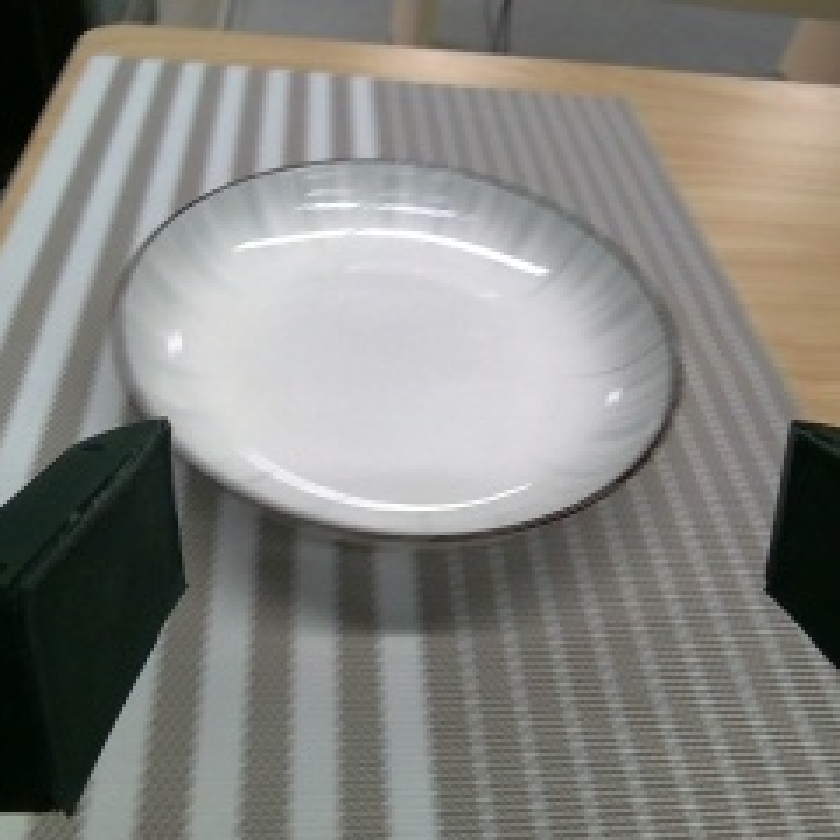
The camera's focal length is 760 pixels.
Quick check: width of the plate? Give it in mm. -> about 174 millimetres
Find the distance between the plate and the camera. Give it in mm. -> about 273 millimetres
